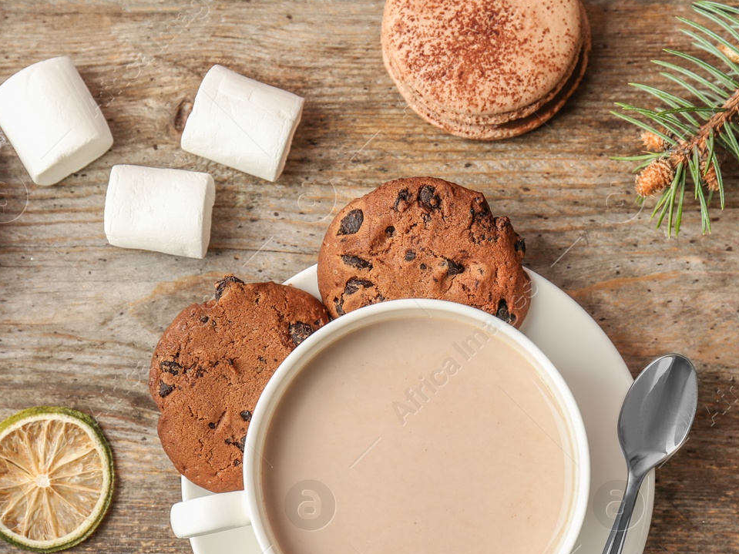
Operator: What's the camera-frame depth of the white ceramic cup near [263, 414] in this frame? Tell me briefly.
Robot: 33.0 centimetres from the camera.
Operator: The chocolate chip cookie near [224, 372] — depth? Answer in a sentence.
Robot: It's about 36.1 centimetres away.
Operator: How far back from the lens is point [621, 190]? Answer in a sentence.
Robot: The depth is 39.9 centimetres.
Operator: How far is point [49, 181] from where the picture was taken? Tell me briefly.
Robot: Looks like 40.1 centimetres.
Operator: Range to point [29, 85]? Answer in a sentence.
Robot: The camera is 39.0 centimetres from point [29, 85].
